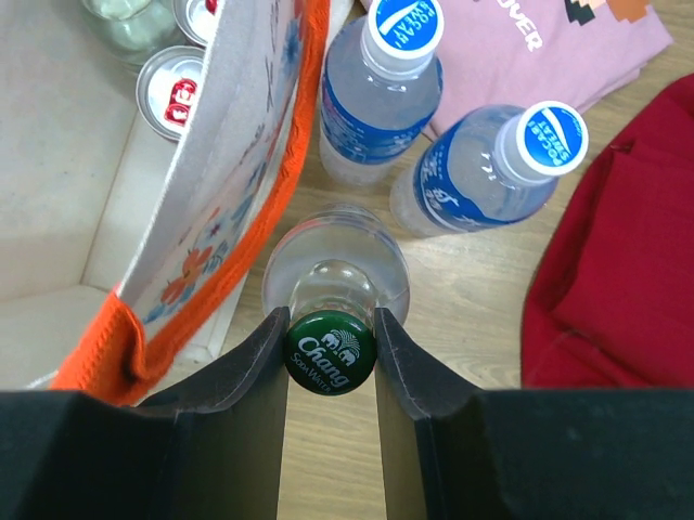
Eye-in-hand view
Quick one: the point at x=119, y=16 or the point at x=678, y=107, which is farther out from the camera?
the point at x=678, y=107
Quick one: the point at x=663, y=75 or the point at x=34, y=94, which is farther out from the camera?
the point at x=663, y=75
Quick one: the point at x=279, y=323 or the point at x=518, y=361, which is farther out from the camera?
the point at x=518, y=361
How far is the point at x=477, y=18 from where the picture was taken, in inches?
13.8 inches
